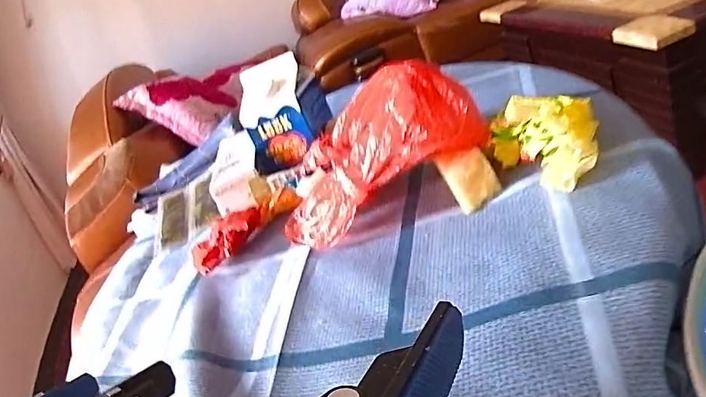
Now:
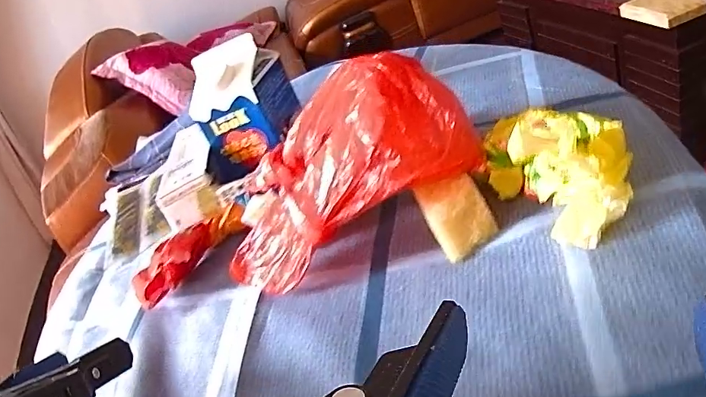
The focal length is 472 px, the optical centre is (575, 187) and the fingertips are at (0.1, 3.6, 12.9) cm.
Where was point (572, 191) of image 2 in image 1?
[552, 146]
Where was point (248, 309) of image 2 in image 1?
[298, 263]
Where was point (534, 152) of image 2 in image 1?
[524, 119]
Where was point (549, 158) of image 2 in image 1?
[534, 120]
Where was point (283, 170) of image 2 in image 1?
[332, 151]
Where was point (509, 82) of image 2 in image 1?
[509, 89]
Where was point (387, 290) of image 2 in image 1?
[415, 238]
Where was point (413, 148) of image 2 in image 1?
[436, 127]
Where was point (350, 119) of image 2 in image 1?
[388, 107]
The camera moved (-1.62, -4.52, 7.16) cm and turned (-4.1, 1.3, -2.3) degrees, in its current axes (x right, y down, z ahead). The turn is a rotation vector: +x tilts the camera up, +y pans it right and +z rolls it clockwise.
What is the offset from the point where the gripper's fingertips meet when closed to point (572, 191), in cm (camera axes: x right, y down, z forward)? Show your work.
Match in image 1: (552, 146)
Lens distortion: small
Corrected for the turn = (552, 146) rotated by (4.1, -1.3, 2.3) degrees = (543, 111)
Disparity in y = 111 - 191 = -80 px
Pixels from centre = 111 - 187 = -76 px
Depth = (focal length * move down - pixels from centre * move ahead) / disparity = (472 * (-4.52) - (-76) * 7.16) / (-80) = (-2133.44 - (-544.16)) / (-80) = -1589.28 / (-80) = 19.9 cm
Right of the camera = (x - centre x) * depth / focal length = (572 - 575) * 19.9 / 472 = -0.1 cm
Down from the camera = (y - centre y) * depth / focal length = (191 - 187) * 19.9 / 472 = 0.2 cm
From the fingertips = (right, down, depth) - fingertips = (-0.1, 0.2, 19.9) - (0.1, 3.6, 12.9) = (-0.2, -3.4, 7.0) cm
Between the fingers? no
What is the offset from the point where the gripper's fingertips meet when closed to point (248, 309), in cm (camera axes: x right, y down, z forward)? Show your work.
Match in image 1: (298, 263)
Lens distortion: too large to triangulate
Depth ~ 22.1 cm
Right of the camera ~ -19.2 cm
Down from the camera ~ 7.1 cm
From the fingertips = (right, down, depth) - fingertips = (-19.2, 7.1, 22.1) - (0.1, 3.6, 12.9) = (-19.3, 3.5, 9.2) cm
Between the fingers? no
